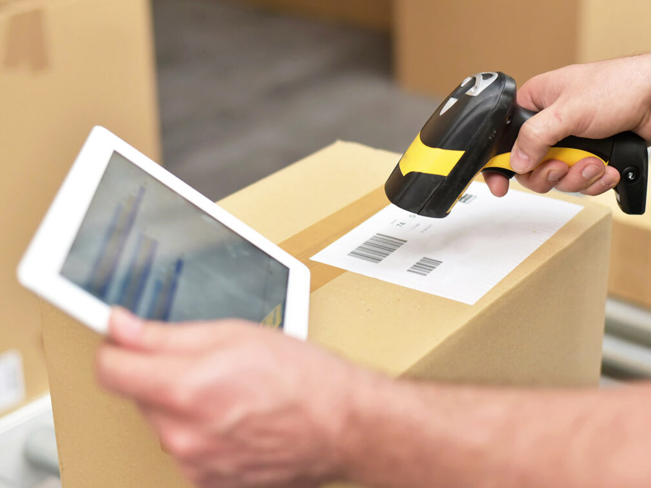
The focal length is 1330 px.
Prompt: Who is nearer to the camera, the yellow and black handheld scanner at (x=489, y=145) or the white tablet at (x=156, y=250)?
Options: the white tablet | the yellow and black handheld scanner
Response: the white tablet

Prompt: distance from the white tablet at (x=156, y=250) to the yellow and black handheld scanner at (x=489, y=145)?
Options: 6.5 inches | 11.2 inches
Response: 11.2 inches

Prompt: At what distance from the camera does point (x=230, y=461) appear?
Options: 29.6 inches | 18.3 inches | 11.4 inches | 7.0 inches
Response: 29.6 inches

